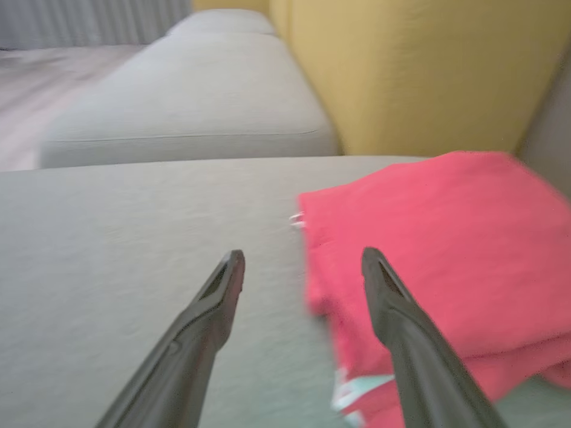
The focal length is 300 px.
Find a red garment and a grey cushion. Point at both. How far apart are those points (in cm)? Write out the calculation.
Red garment: pixel (467, 259), depth ≈ 17.8 cm
Grey cushion: pixel (93, 247), depth ≈ 22.4 cm
Offset in the image plane ≈ 25.8 cm
Depth offset = 22.4 − 17.8 = 4.6 cm
Distance = √(offset in the image plane² + depth offset²) = √(25.8² + 4.6²) = 26.2 cm
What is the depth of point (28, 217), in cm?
25.1
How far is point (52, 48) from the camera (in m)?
2.832
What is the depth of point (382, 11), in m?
0.433
